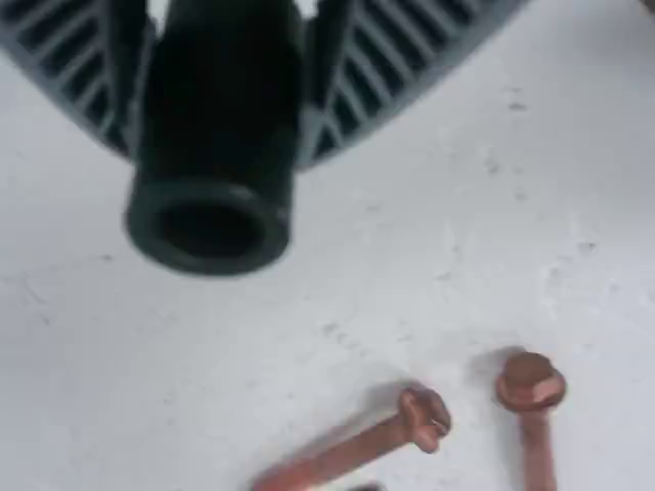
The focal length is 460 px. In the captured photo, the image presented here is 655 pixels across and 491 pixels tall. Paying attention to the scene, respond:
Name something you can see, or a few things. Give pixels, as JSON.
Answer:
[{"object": "sleeve", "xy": [210, 199]}]

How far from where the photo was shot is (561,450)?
203mm
